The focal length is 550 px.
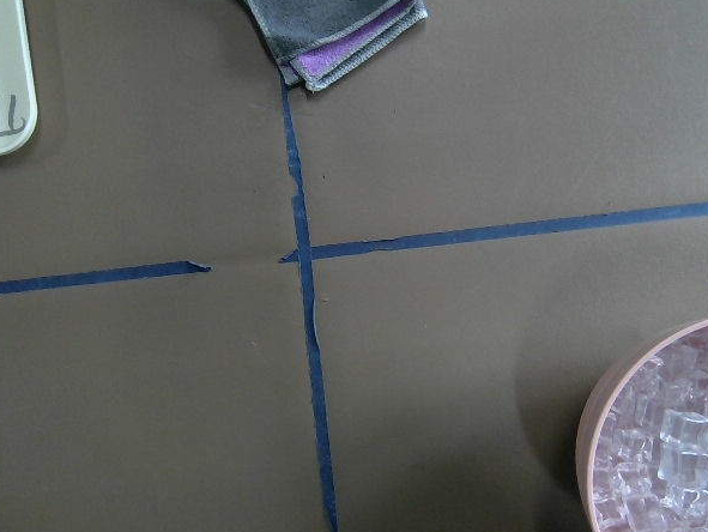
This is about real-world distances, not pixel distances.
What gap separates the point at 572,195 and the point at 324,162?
190 millimetres

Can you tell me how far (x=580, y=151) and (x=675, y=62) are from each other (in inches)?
3.83

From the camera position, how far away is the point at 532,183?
42.1 centimetres

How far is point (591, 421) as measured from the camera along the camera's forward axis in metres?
0.34

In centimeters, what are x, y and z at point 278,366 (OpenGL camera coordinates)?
(-5.8, -7.7, -42.6)

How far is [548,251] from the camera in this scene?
42.0cm

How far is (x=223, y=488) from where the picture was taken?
426 millimetres

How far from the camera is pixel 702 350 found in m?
0.36

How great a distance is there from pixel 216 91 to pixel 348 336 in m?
0.21

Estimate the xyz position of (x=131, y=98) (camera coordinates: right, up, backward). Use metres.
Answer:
(-0.174, 0.130, -0.432)

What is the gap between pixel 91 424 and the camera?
0.43m

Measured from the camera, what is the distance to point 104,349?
1.412 feet

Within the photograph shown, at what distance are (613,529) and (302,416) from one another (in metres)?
0.23

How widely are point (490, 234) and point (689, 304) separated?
6.20 inches

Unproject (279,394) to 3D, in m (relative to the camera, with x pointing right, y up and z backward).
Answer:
(-0.057, -0.099, -0.426)

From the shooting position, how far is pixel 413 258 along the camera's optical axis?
16.68 inches

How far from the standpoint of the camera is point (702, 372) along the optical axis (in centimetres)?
36.4

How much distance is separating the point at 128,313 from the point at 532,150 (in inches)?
13.18
